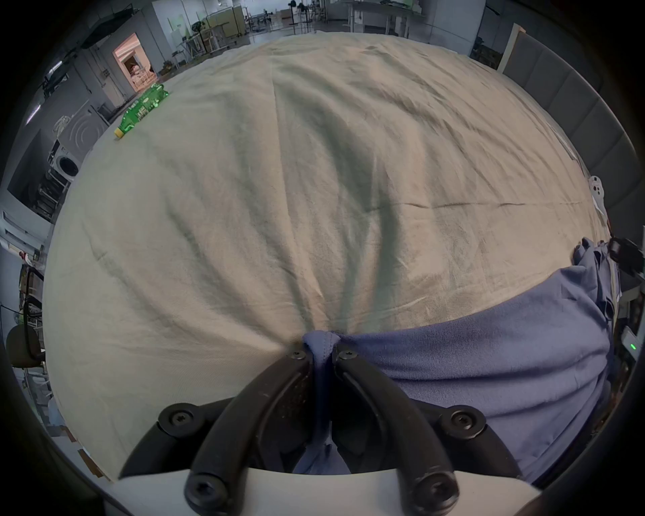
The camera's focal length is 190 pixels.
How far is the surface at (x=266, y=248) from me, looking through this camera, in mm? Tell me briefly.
It's about 117 millimeters away.
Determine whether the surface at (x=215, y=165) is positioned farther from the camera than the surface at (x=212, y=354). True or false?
true
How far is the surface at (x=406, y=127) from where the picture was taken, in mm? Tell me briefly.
Around 135 millimeters.
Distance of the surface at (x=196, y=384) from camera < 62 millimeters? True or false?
false
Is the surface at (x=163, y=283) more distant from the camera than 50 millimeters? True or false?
true
